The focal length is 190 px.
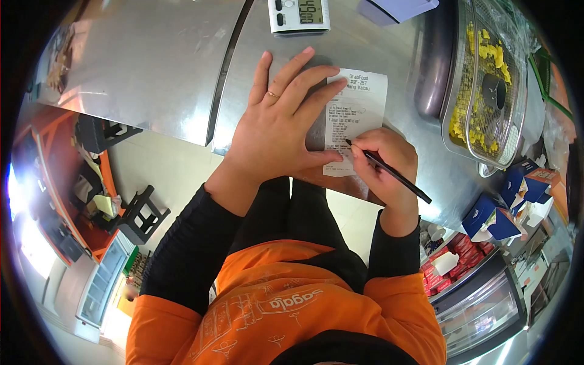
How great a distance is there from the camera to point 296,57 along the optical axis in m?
0.165

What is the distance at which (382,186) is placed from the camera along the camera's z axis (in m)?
0.224

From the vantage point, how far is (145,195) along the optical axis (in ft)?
4.204

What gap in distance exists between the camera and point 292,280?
29.1 centimetres

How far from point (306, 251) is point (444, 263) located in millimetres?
1374

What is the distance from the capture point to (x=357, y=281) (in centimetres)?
39.1

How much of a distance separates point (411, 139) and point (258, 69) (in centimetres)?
23.6

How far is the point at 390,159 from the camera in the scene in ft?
0.628

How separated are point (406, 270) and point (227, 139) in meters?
0.420

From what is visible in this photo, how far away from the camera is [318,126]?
23.7cm

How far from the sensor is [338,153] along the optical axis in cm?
25.2

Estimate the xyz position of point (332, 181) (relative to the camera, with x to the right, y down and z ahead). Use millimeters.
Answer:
(56, -6, 289)

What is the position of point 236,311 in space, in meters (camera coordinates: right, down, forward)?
(-0.075, 0.156, 0.184)

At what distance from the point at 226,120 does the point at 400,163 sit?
0.225 metres

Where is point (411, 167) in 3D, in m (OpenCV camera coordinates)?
(0.138, -0.021, 0.191)

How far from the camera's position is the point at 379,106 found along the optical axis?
0.212 m
